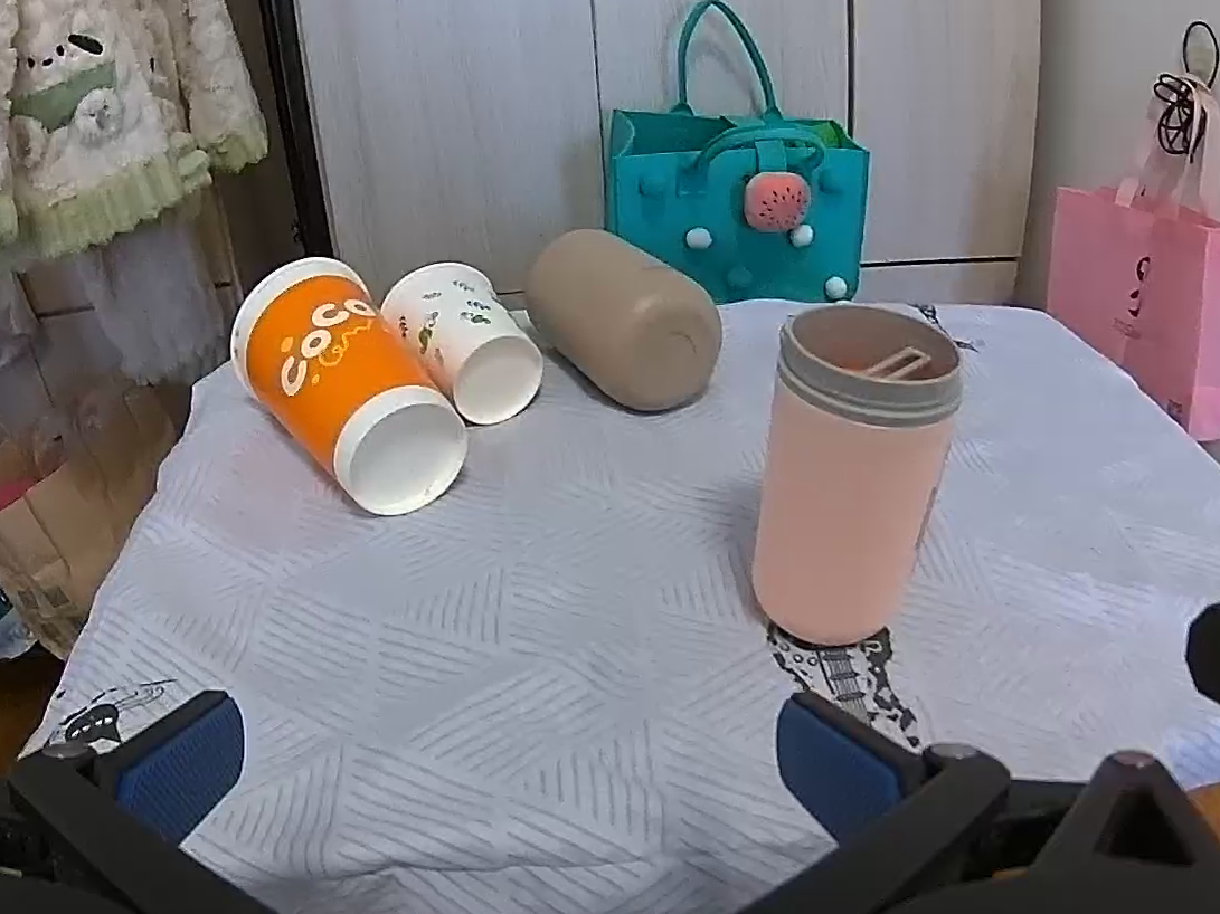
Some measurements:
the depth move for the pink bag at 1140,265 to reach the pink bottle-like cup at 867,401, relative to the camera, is closer
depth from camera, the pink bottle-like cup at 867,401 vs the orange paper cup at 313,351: closer
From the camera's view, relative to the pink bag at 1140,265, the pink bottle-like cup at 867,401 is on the left.
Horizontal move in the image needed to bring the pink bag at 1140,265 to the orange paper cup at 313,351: left.
